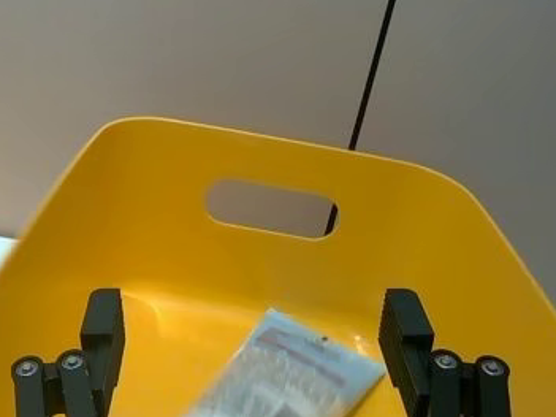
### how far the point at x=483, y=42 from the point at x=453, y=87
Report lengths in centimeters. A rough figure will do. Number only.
3

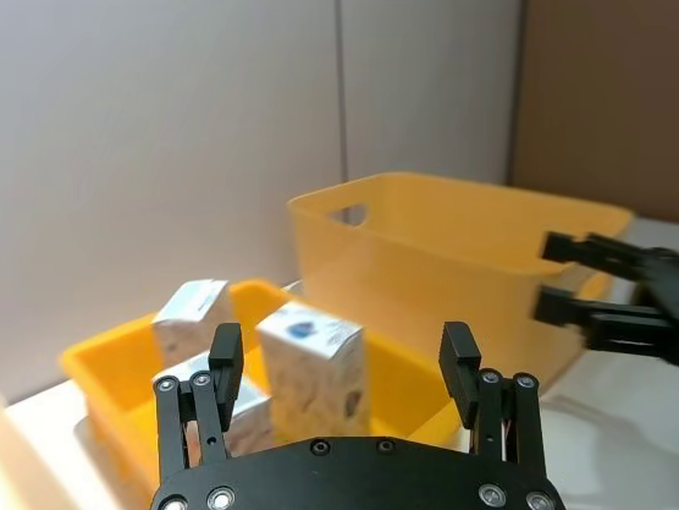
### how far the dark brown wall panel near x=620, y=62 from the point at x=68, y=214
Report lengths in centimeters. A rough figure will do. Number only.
79

